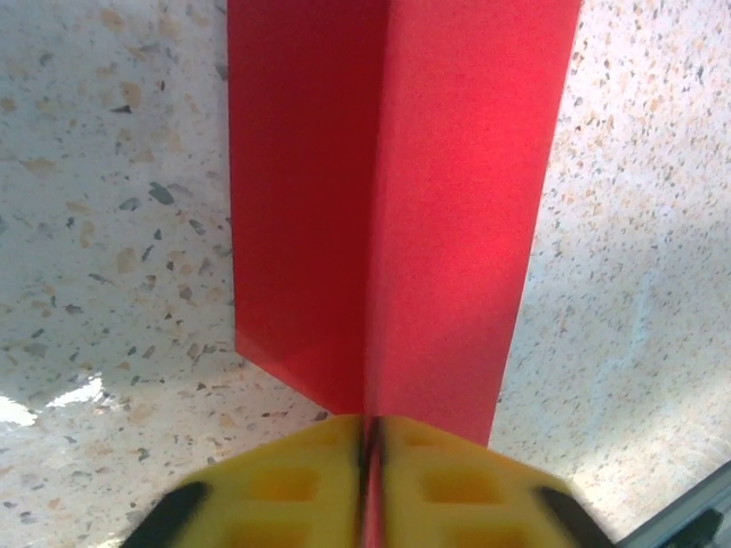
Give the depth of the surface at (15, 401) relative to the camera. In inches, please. 3.4in
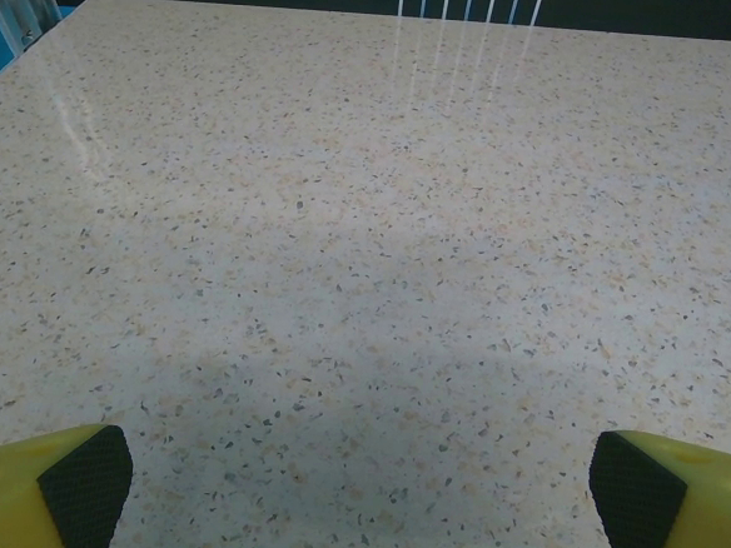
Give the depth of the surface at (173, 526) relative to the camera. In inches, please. 5.9in
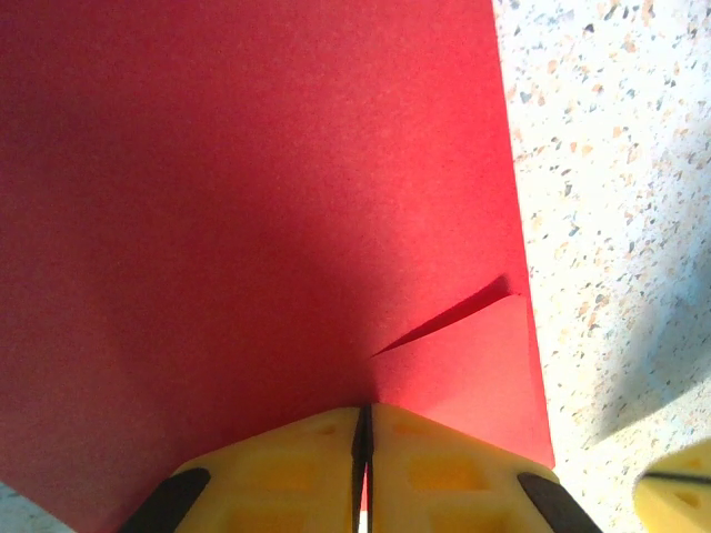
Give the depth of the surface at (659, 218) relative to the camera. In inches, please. 4.5in
